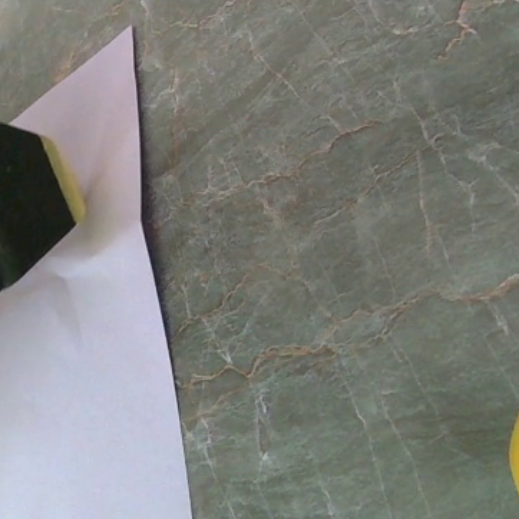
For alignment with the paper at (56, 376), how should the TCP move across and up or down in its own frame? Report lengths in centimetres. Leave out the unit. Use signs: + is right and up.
[-7.6, -8.9]
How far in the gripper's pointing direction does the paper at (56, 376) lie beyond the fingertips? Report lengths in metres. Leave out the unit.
0.112
